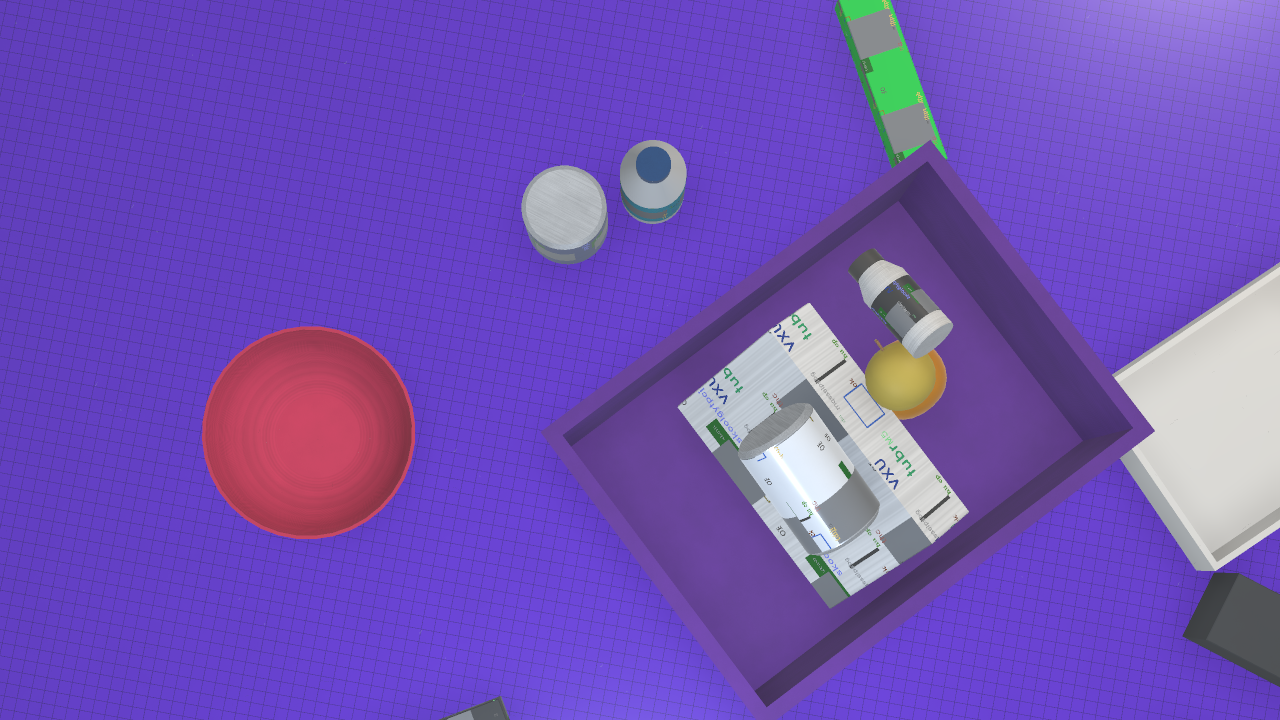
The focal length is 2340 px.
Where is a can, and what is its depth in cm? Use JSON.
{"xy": [565, 214], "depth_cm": 202.9}
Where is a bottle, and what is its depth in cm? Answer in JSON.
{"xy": [652, 181], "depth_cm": 198.4}
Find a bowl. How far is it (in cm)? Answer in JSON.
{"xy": [308, 432], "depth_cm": 211.9}
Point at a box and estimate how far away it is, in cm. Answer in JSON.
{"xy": [858, 429], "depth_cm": 197.0}
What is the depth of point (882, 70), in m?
2.109
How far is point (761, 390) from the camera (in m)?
2.008
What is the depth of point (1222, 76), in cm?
215.1
